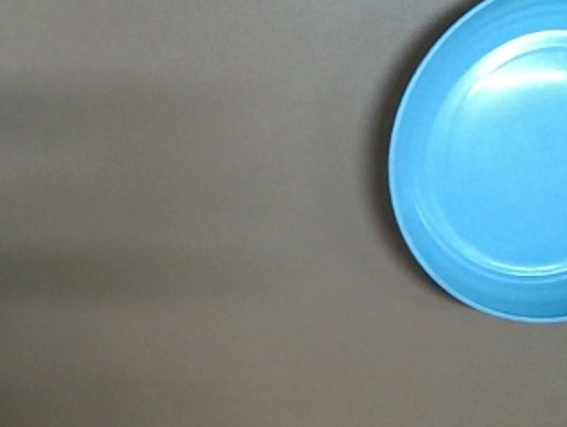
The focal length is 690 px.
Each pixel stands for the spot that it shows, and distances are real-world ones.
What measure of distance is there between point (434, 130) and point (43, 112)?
0.225 meters

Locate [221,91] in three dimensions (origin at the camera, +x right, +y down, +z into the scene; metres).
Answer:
(-0.036, -0.070, 0.396)

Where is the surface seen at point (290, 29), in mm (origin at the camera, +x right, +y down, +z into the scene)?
(3, -103, 392)

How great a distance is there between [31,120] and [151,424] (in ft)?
0.678

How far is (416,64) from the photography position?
0.403m

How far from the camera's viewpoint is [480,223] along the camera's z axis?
1.388ft

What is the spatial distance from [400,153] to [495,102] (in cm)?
6.5

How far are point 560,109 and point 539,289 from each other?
0.353 ft

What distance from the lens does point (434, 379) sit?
45.0 cm

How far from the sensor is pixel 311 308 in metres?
0.431

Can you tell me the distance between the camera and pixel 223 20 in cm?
38.8

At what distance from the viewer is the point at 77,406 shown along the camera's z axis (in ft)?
1.412

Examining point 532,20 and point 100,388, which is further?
point 100,388

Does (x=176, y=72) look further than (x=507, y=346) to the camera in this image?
No

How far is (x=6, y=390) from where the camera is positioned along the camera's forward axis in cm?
42.3

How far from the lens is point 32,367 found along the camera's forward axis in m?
0.422

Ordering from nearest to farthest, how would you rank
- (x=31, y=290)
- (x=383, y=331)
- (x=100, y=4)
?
(x=100, y=4) → (x=31, y=290) → (x=383, y=331)

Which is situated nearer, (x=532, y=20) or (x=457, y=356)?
(x=532, y=20)

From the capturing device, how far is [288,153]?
407 millimetres

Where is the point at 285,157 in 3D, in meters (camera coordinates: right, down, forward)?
(0.000, -0.033, 0.408)

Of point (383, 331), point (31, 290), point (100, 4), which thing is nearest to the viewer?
point (100, 4)

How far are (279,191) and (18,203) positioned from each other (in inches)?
6.12

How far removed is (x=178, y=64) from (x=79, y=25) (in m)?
0.059
